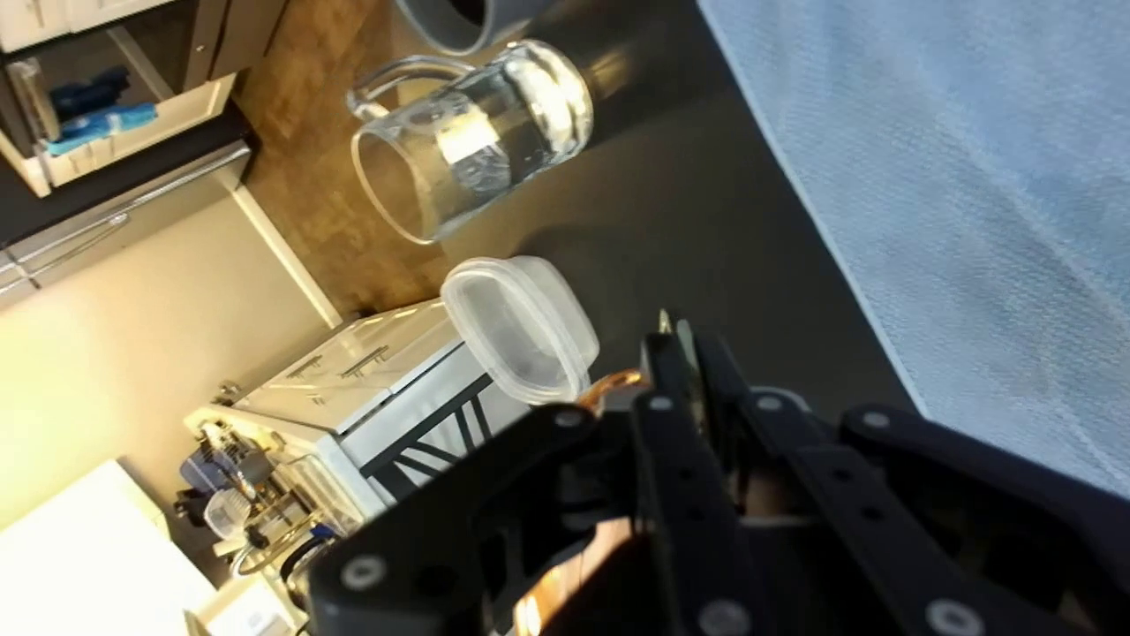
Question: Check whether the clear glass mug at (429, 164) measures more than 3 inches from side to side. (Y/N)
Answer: Y

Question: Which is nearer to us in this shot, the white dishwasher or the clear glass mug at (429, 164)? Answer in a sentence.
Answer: The clear glass mug is nearer the lens.

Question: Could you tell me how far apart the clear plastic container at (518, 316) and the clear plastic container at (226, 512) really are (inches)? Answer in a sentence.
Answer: They're about 98.8 inches apart.

